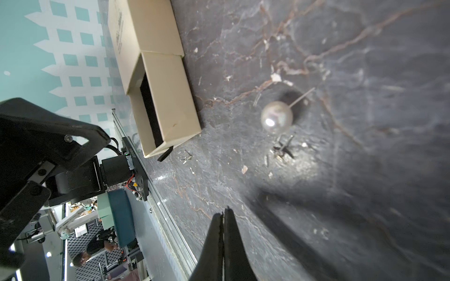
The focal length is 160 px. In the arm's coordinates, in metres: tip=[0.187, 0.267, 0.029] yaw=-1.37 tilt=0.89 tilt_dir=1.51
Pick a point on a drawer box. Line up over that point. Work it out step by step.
Drawer box: at (168, 97)
Going straight down, the gripper lands at: (245, 210)
Offset right in the image ≈ -0.056 m
Offset up in the image ≈ 0.069 m
Image right, in the arm's axes = (cos(yaw), sin(yaw)) = (cos(-1.37), sin(-1.37)) = (0.199, -0.980)
Image up, in the arm's axes = (-sin(yaw), cos(yaw)) = (0.980, 0.199)
Move = offset right × image right + offset up × image up = -0.056 × (0.199, -0.980) + 0.069 × (0.980, 0.199) = (0.056, 0.069) m
New position = tip + move = (0.187, 0.267) + (0.056, 0.069) = (0.243, 0.336) m
Distance to move = √(0.056² + 0.069²) = 0.089 m
Lined up to begin with (within 0.02 m)? 0.089 ≥ 0.02, so no
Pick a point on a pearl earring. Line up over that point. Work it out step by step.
Pearl earring: at (276, 118)
Going straight down, the gripper lands at: (245, 210)
Offset right in the image ≈ 0.024 m
Offset up in the image ≈ 0.062 m
Image right, in the arm's axes = (cos(yaw), sin(yaw)) = (cos(-1.37), sin(-1.37)) = (0.199, -0.980)
Image up, in the arm's axes = (-sin(yaw), cos(yaw)) = (0.980, 0.199)
Move = offset right × image right + offset up × image up = 0.024 × (0.199, -0.980) + 0.062 × (0.980, 0.199) = (0.066, -0.011) m
New position = tip + move = (0.187, 0.267) + (0.066, -0.011) = (0.253, 0.256) m
Distance to move = √(0.066² + (-0.011)²) = 0.067 m
Lined up to begin with (within 0.02 m)? 0.067 ≥ 0.02, so no
